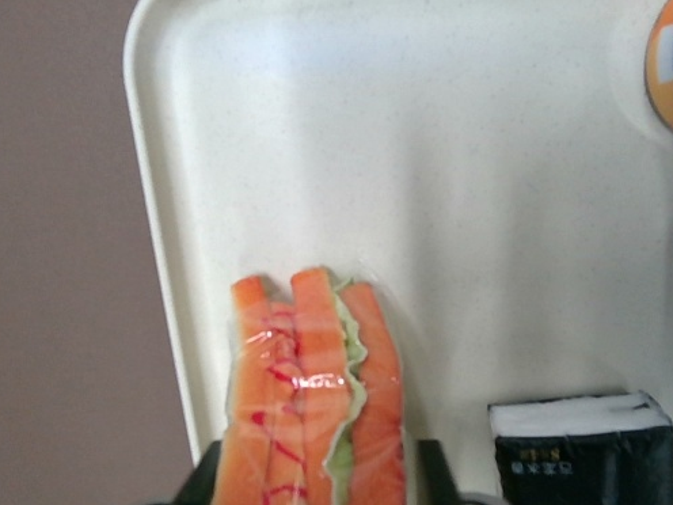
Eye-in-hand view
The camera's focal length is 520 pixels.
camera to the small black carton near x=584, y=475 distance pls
15.0 centimetres

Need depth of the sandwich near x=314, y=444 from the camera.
12.3 centimetres

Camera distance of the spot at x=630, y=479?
14.7 centimetres

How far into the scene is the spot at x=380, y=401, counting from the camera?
13.7 centimetres

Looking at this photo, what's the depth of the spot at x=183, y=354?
19.1 centimetres

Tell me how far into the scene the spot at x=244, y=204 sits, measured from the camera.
17.8 centimetres

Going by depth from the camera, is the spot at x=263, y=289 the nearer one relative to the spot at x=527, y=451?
no

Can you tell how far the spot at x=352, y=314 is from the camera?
16.1 centimetres

